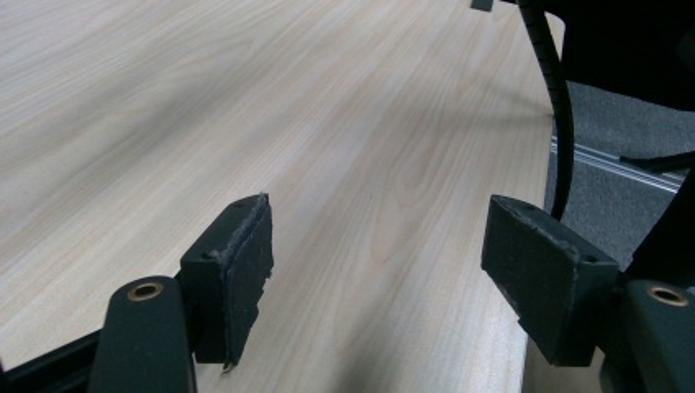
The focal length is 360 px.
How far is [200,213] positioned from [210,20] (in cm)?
20.9

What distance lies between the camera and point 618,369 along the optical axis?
2.49 inches

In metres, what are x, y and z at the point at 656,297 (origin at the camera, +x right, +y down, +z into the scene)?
(0.055, 0.018, 0.062)

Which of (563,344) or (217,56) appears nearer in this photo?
(563,344)

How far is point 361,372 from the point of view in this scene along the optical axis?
13.3 cm

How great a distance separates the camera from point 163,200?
17.9 cm

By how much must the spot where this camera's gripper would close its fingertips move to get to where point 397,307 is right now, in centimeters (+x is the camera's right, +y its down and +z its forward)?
(1.1, 4.1, 3.8)

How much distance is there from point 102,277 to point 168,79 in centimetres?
15.0

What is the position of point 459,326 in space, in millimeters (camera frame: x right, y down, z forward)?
(47, 54, 146)

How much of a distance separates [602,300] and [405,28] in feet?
0.99

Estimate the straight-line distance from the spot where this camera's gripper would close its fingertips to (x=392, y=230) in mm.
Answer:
66

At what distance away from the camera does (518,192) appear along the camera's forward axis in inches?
7.83

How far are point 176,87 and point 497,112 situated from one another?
0.22 meters

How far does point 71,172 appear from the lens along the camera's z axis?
0.19 meters

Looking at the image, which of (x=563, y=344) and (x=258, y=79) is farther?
(x=258, y=79)

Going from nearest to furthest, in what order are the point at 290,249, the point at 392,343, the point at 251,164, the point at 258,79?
the point at 392,343 < the point at 290,249 < the point at 251,164 < the point at 258,79

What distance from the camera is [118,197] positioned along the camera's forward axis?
0.18 m

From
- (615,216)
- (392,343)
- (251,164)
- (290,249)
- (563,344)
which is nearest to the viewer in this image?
(563,344)

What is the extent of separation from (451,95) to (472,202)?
0.10 m

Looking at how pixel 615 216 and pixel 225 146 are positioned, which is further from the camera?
pixel 615 216

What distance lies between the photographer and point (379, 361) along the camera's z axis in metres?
0.14

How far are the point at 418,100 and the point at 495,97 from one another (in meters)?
0.06

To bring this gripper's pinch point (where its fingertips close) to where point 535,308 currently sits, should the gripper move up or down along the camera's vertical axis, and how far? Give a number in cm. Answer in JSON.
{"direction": "down", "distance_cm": 1.9}

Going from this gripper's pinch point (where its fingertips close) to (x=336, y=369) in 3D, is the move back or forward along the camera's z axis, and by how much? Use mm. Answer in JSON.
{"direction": "forward", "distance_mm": 20}

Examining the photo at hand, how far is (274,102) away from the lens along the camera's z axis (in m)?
0.24

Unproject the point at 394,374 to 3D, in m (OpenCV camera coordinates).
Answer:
(0.018, 0.067, 0.133)

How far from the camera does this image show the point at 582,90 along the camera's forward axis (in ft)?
4.79
